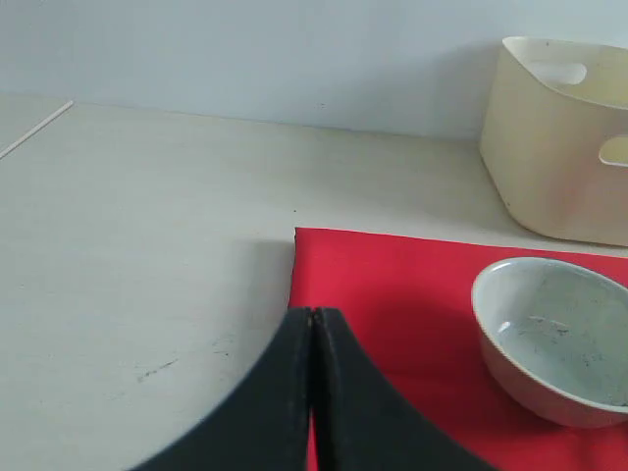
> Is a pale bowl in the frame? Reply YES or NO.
YES.
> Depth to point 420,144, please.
25.9 in.
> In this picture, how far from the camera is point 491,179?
23.3 in.
